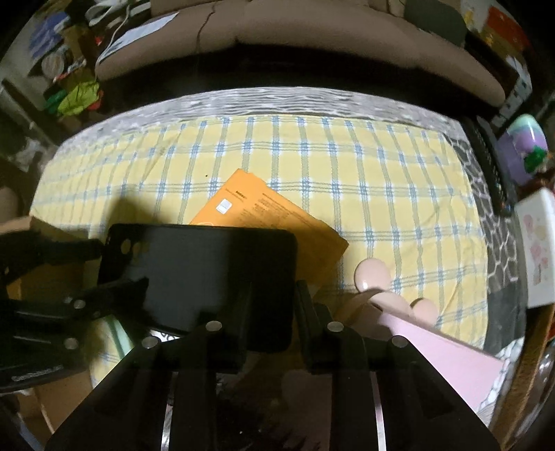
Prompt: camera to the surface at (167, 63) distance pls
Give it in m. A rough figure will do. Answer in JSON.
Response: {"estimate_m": 0.50}

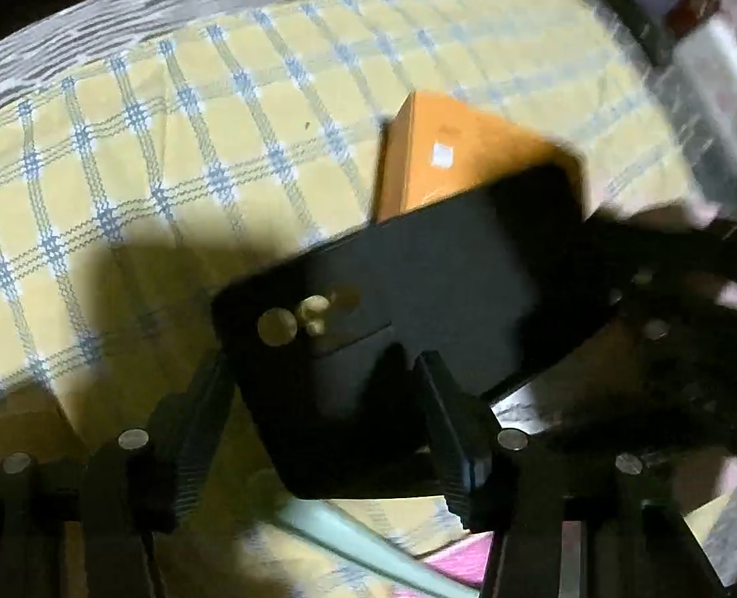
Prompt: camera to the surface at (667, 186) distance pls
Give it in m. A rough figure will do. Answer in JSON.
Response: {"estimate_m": 0.27}

